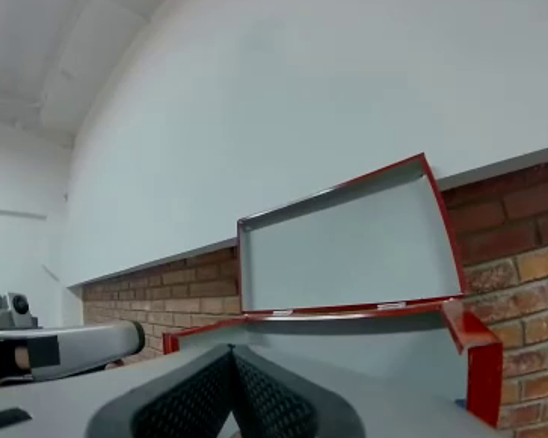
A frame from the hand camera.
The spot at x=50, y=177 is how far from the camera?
Approx. 169.3 centimetres.
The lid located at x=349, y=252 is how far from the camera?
Approx. 35.6 centimetres.
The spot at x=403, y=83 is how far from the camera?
Approx. 35.6 centimetres.
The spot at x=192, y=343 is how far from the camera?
Approx. 27.8 centimetres.
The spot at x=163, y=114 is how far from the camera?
Approx. 79.0 centimetres.
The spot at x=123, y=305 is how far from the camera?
Approx. 108.4 centimetres.
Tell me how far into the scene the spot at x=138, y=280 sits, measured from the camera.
Approx. 101.0 centimetres.
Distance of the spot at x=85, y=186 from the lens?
Approx. 136.2 centimetres.
